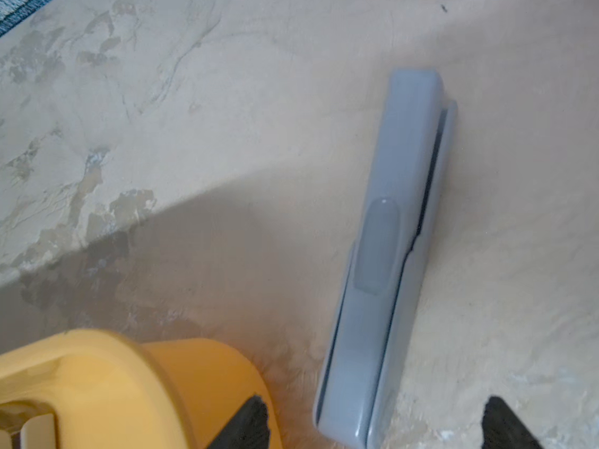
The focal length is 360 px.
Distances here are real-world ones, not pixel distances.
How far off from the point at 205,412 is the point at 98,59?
25.3cm

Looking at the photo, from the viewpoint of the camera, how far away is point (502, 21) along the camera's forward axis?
150mm

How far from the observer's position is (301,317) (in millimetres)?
185

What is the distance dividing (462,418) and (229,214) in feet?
0.503

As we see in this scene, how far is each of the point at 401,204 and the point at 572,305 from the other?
7.9cm

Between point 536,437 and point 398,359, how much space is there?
0.062m

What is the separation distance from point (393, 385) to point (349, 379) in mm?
21

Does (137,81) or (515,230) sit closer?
(515,230)

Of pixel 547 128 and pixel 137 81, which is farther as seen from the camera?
pixel 137 81

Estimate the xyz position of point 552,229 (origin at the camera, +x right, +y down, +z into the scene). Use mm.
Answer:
(105, 2, 130)

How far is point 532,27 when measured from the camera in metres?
0.143

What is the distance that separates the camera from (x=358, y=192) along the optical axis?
17.7 centimetres

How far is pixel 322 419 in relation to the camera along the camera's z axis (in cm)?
14.2

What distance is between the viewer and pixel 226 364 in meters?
0.166

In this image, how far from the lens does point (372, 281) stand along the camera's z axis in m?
0.136

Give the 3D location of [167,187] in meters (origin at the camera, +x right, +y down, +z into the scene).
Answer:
(-0.077, -0.021, 0.241)

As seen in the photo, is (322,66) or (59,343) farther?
(322,66)

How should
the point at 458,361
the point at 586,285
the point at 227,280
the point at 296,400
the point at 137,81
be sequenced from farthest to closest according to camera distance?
1. the point at 137,81
2. the point at 227,280
3. the point at 296,400
4. the point at 458,361
5. the point at 586,285

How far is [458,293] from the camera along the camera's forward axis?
14.7 centimetres

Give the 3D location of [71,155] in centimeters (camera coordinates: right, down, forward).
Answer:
(-15.4, -4.6, 29.0)

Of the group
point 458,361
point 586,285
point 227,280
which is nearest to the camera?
point 586,285

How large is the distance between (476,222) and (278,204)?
103 millimetres

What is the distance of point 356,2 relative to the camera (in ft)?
0.624
